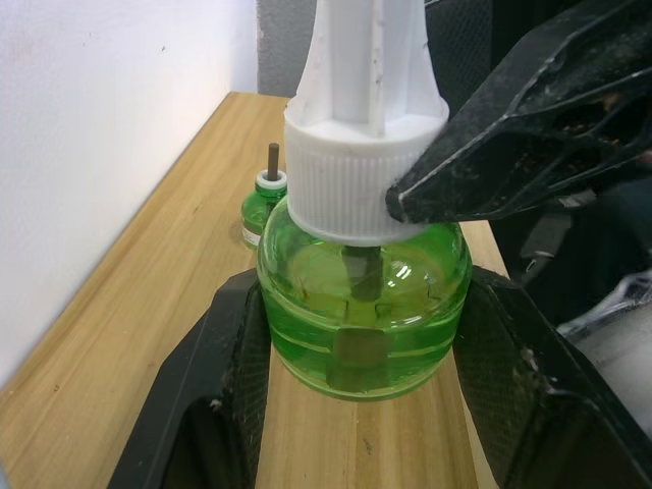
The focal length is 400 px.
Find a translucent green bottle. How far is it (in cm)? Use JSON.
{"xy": [363, 318], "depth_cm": 7.2}
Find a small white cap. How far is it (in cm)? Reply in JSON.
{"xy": [368, 109], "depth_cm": 5.8}
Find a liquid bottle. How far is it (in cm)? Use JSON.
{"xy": [365, 287], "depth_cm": 7.1}
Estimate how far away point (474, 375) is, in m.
0.077
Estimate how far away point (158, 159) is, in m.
0.371
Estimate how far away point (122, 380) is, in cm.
20.7
